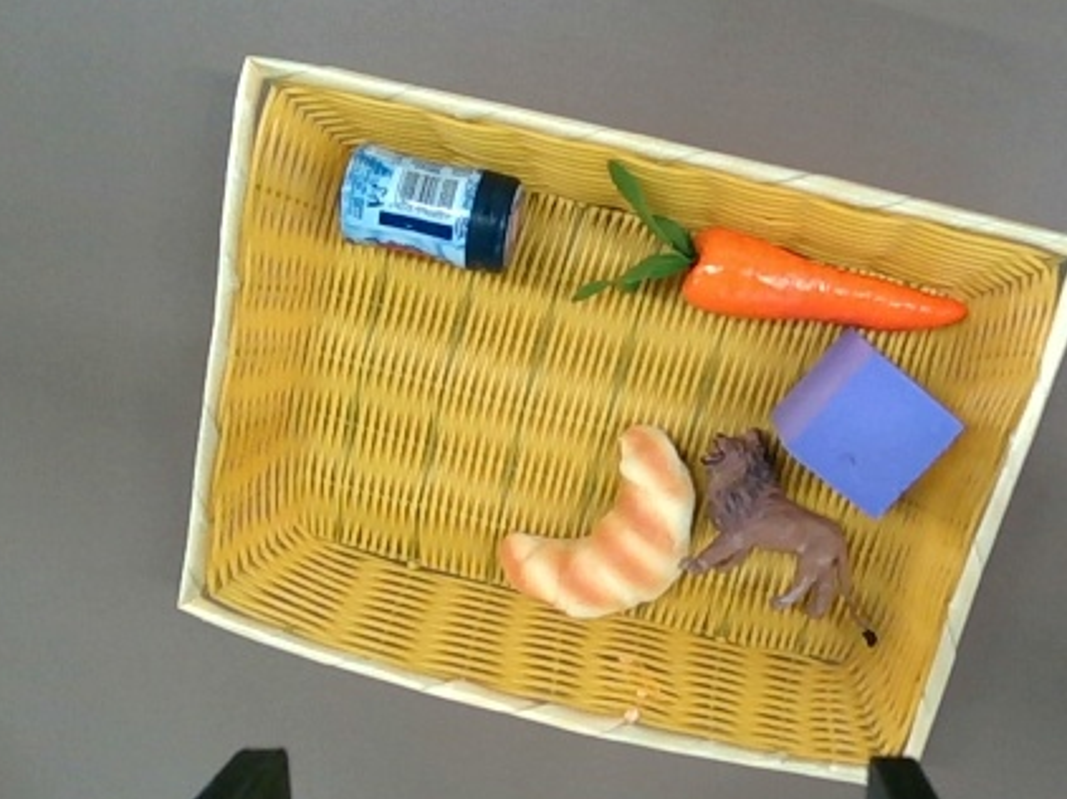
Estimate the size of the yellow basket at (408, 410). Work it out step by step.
Physical size ≈ 37.6 cm
Opposite edges: (214, 343), (998, 522)
Apparent size = √((998 - 214)² + (522 - 343)²) = 804 px
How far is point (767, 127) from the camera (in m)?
0.477
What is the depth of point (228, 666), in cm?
57.0
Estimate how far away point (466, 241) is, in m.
0.450
